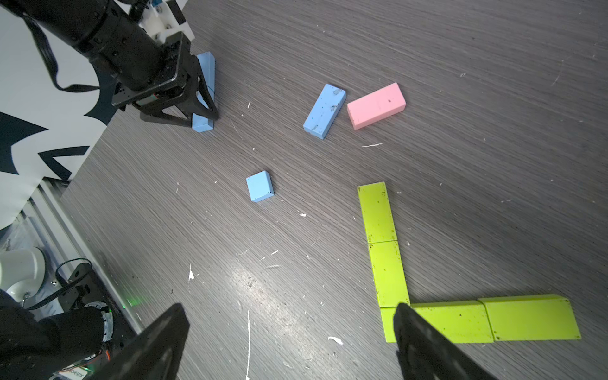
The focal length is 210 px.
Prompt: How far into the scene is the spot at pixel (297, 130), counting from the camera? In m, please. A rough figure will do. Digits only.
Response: 0.29

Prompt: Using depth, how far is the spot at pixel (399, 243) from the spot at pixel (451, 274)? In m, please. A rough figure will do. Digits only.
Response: 0.05

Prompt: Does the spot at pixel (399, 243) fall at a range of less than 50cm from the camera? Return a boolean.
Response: true

